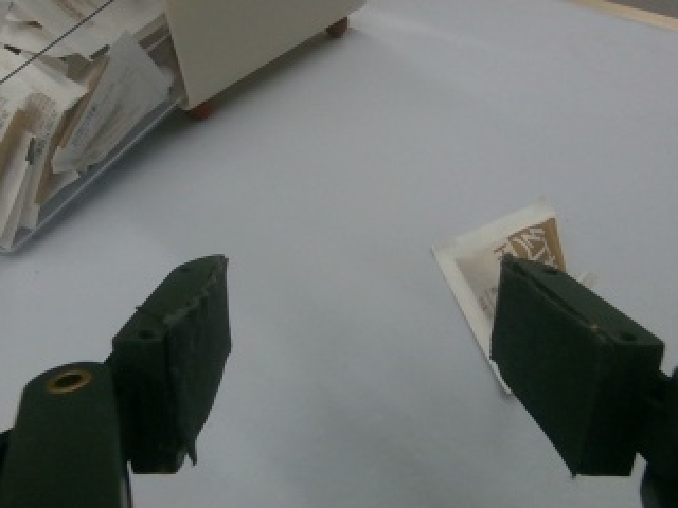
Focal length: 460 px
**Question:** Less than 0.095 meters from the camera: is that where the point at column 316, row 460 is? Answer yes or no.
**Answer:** No

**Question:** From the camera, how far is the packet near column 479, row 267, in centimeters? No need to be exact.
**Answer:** Around 19 centimeters

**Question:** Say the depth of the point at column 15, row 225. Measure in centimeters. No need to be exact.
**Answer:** Around 19 centimeters

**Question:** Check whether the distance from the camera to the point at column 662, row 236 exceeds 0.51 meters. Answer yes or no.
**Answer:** No

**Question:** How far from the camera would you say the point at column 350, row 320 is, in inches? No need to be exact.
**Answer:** Around 7 inches

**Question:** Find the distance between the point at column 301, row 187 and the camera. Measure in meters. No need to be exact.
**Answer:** Around 0.22 meters

